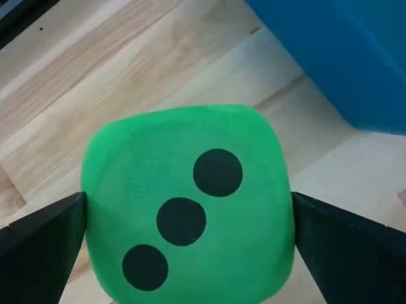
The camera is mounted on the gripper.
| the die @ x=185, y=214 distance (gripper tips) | 13 mm |
